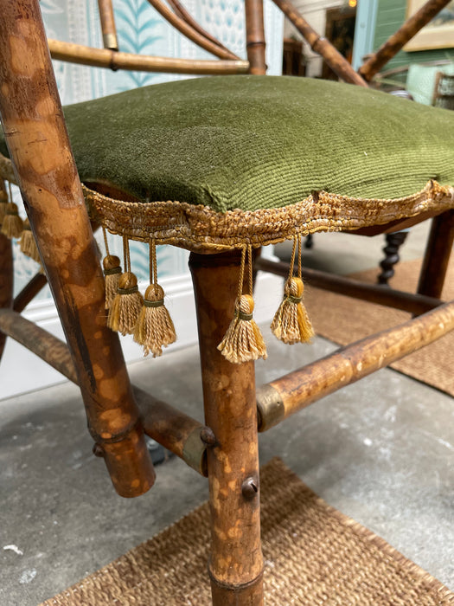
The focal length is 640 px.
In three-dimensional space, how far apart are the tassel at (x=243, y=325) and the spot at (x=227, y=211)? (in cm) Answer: 7.4
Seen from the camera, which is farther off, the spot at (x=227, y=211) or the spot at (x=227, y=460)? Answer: spot at (x=227, y=460)
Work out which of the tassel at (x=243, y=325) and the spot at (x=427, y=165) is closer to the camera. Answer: tassel at (x=243, y=325)
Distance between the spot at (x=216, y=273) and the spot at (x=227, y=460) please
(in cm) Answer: 13.3
